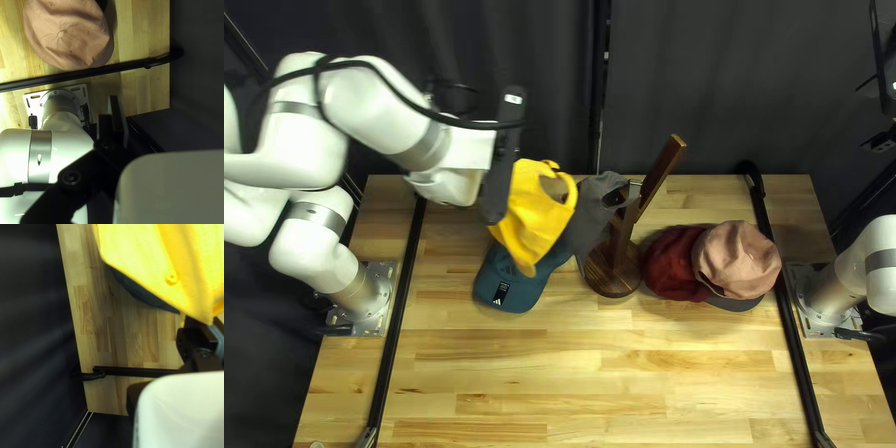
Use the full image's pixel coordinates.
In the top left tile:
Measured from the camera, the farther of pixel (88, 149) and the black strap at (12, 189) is pixel (88, 149).
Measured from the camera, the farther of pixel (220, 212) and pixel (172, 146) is pixel (172, 146).
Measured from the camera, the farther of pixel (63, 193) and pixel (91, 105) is pixel (91, 105).
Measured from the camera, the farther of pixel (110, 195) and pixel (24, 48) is pixel (24, 48).
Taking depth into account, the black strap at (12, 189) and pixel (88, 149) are 13.8 cm apart.
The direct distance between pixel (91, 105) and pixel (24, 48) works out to 25.4 cm.
